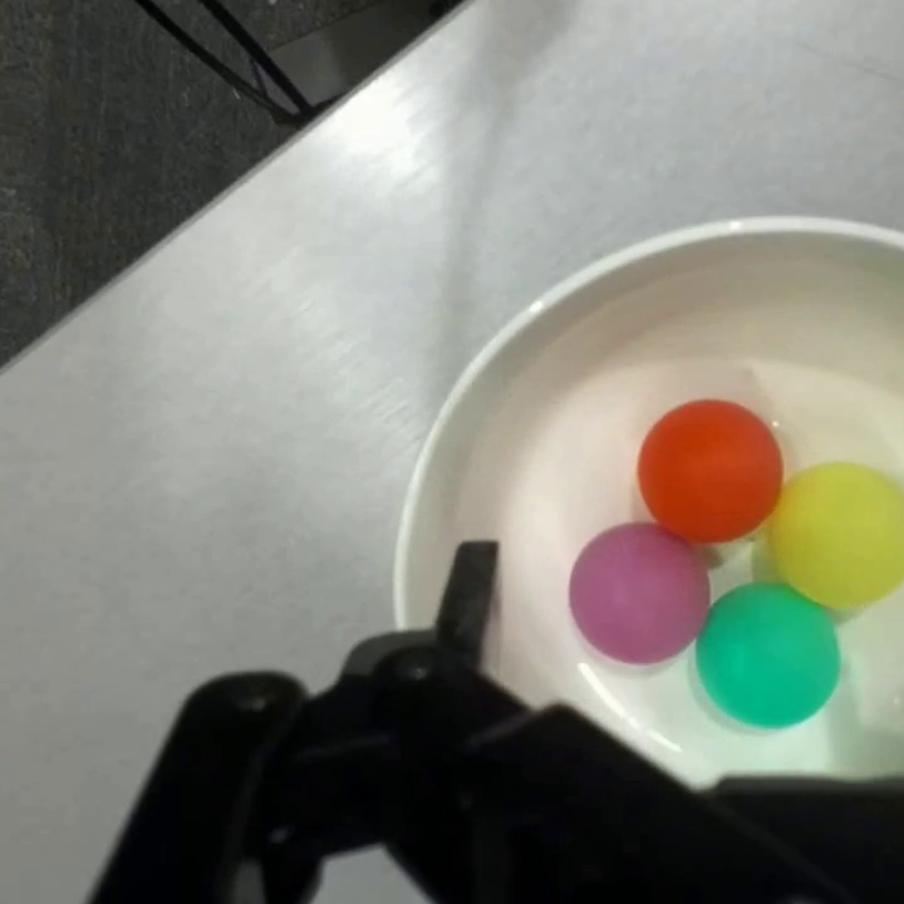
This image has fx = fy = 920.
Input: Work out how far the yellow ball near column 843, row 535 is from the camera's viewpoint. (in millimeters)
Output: 239 millimeters
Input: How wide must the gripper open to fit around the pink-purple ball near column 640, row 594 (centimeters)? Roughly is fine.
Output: 4 centimeters
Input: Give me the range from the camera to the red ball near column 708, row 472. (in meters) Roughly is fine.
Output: 0.24 meters
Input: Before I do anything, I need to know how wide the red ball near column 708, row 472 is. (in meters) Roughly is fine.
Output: 0.04 meters
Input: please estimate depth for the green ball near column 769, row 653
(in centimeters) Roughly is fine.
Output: 24 centimeters
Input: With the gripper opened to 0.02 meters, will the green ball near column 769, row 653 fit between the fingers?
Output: No
